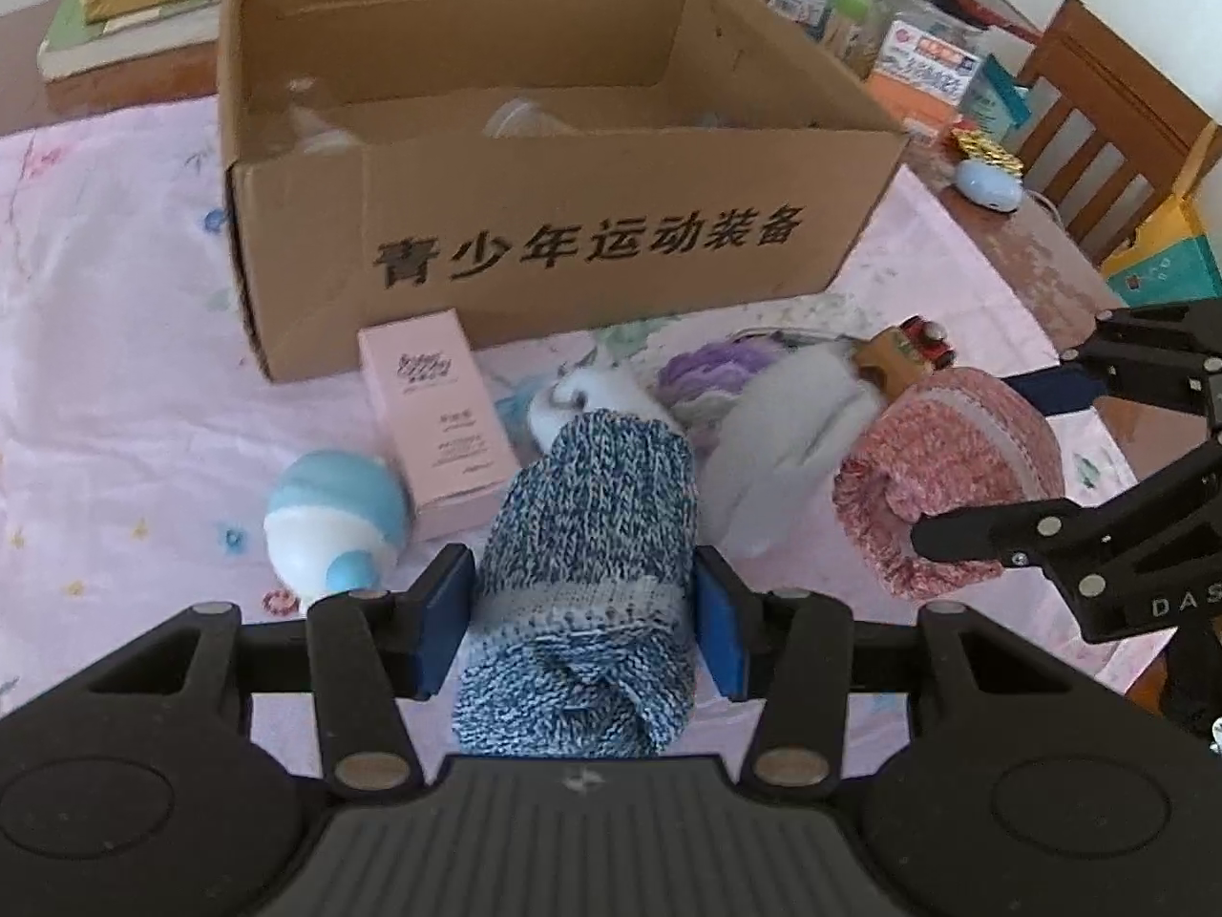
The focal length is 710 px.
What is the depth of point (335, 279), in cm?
23.9
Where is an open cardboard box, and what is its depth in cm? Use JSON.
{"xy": [551, 226], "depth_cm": 25.7}
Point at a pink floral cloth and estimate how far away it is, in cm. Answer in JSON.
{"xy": [47, 361], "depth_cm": 24.7}
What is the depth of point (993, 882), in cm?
4.0
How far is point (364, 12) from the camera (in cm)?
35.6
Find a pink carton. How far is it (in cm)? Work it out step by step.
Pixel: (437, 418)
Edge pixels: (385, 442), (492, 400)
Span in the image = sqrt((492 - 385)^2 + (442 - 400)^2) = 115 px
Physical span ≈ 4.0 cm
Depth = focal length * physical span / span in the image = 710 * 4.0 / 115 = 24.7 cm
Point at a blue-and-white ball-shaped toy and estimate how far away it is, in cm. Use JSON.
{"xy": [336, 524], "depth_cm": 19.8}
